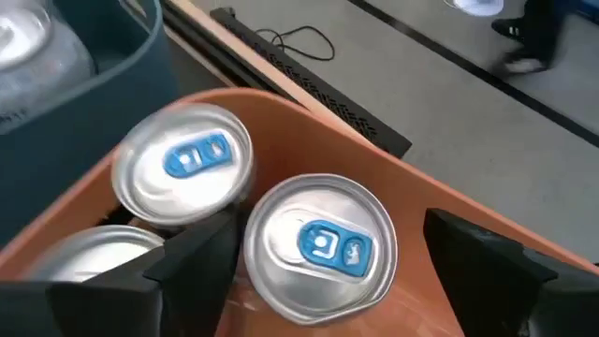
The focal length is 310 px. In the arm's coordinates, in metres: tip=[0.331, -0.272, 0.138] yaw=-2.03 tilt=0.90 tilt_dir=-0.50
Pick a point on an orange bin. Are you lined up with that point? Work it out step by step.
Orange bin: at (302, 145)
Where the gripper would land if lowered vertically: (334, 221)
Gap right in the picture ~ -0.009 m
Gap up in the picture ~ 0.055 m
Picture right, in the arm's axes = (cos(yaw), sin(yaw)) = (cos(-2.03), sin(-2.03)) = (-0.443, -0.896)
Picture up, in the arm's axes = (-sin(yaw), cos(yaw)) = (0.896, -0.443)
Move = gap right * picture right + gap up * picture up = -0.009 * (-0.443, -0.896) + 0.055 * (0.896, -0.443) = (0.053, -0.016) m
Goal = tip + move = (0.331, -0.272) + (0.053, -0.016) = (0.384, -0.288) m
Length of the move = sqrt(0.053**2 + (-0.016)**2) = 0.055 m
Lined up (within 0.02 m)? 0.055 >= 0.02, so no
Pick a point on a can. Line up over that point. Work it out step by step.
Can: at (321, 242)
Where the gripper would land if lowered vertically: (334, 221)
Gap right in the picture ~ -0.005 m
Gap up in the picture ~ -0.010 m
Picture right, in the arm's axes = (cos(yaw), sin(yaw)) = (cos(-2.03), sin(-2.03)) = (-0.443, -0.896)
Picture up, in the arm's axes = (-sin(yaw), cos(yaw)) = (0.896, -0.443)
Move = gap right * picture right + gap up * picture up = -0.005 * (-0.443, -0.896) + (-0.010) * (0.896, -0.443) = (-0.007, 0.009) m
Goal = tip + move = (0.331, -0.272) + (-0.007, 0.009) = (0.324, -0.263) m
Length of the move = sqrt((-0.007)**2 + 0.009**2) = 0.011 m
Lined up already (within 0.02 m)? 0.011 < 0.02, so yes
